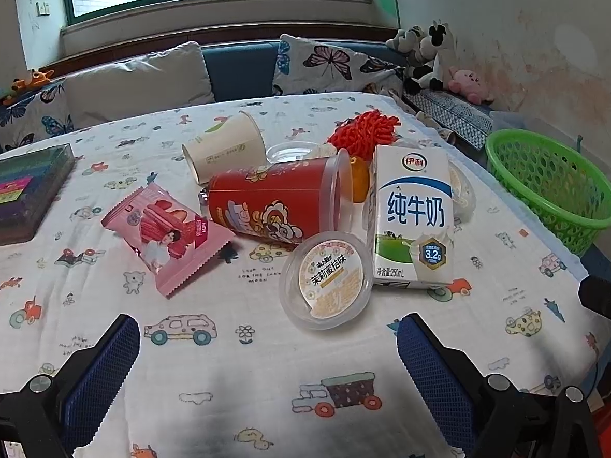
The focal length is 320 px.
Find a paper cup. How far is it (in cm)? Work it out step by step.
Pixel: (233, 145)
Edges: (186, 160), (261, 135)
Size in pixels = sqrt((261 - 186)^2 + (160 - 135)^2) = 79 px
Actual size ≈ 9.0 cm
Depth = focal length * actual size / size in pixels = 320 * 9.0 / 79 = 36.5 cm
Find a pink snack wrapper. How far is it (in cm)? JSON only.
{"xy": [172, 240], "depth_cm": 25.7}
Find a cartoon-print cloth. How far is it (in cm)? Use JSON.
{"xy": [279, 432], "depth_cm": 16.0}
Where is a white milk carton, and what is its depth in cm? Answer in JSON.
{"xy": [411, 196], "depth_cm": 22.1}
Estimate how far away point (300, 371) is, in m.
0.192
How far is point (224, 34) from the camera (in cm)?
139.9
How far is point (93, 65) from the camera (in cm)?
133.0
